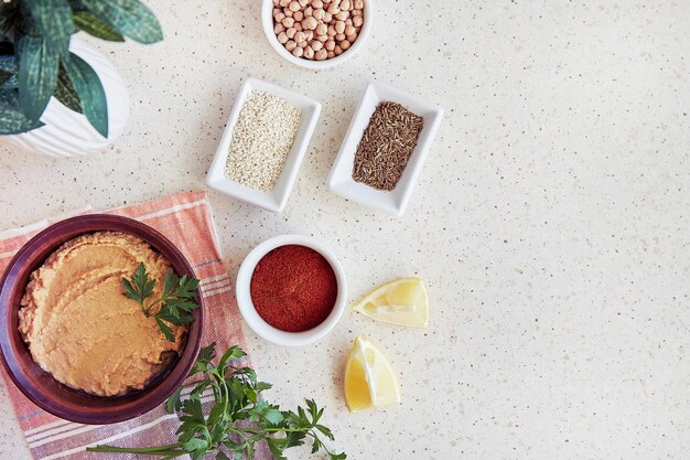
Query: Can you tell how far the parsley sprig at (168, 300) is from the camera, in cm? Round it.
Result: 79cm
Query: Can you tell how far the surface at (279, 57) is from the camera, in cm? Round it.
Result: 87cm
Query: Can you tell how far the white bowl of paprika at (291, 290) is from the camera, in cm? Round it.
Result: 84cm
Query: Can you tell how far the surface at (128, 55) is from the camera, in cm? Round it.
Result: 86cm
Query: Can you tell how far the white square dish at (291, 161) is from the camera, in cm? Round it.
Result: 85cm
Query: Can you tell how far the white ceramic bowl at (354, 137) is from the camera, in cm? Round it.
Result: 85cm
